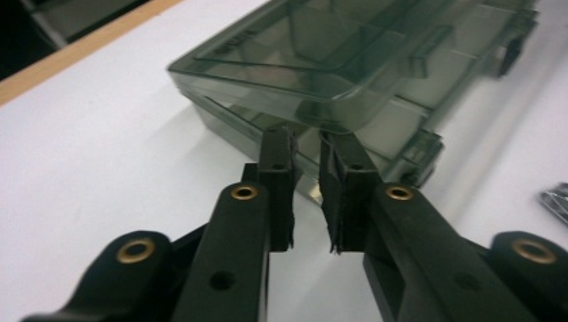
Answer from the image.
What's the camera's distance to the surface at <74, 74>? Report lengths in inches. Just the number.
10.9
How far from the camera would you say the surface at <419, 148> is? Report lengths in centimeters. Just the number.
12.4
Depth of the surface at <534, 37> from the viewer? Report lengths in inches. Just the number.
8.2
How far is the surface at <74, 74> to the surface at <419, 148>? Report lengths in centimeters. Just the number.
30.6
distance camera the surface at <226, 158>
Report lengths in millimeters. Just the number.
184
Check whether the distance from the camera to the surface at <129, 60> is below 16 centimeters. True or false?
false
